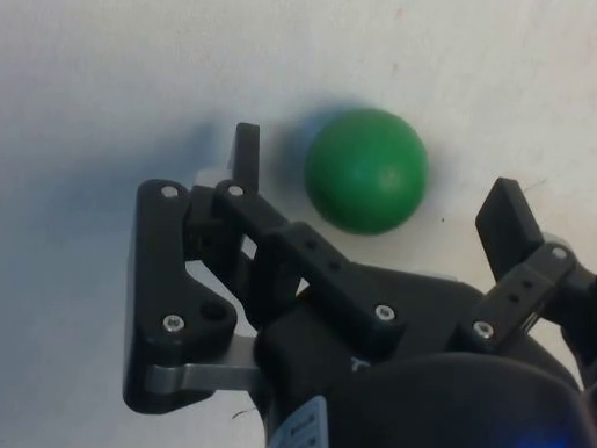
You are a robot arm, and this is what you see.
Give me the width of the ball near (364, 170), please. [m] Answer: I'd estimate 0.042 m.
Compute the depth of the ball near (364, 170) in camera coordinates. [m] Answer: I'd estimate 0.232 m.
